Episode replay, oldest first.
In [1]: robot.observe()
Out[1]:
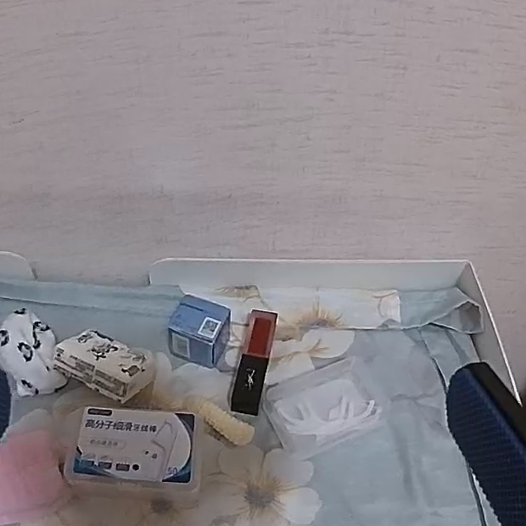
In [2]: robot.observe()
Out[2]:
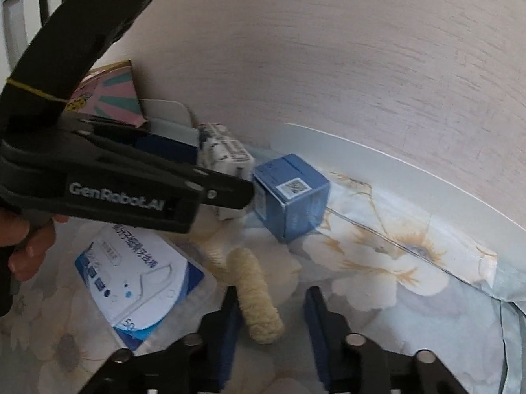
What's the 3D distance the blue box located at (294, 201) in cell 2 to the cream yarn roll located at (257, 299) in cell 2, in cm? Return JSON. {"estimate_cm": 6.2}
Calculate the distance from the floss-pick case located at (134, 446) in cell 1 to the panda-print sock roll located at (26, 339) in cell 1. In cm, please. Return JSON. {"estimate_cm": 11.5}
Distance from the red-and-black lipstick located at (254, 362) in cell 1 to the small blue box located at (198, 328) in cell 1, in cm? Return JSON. {"estimate_cm": 4.5}
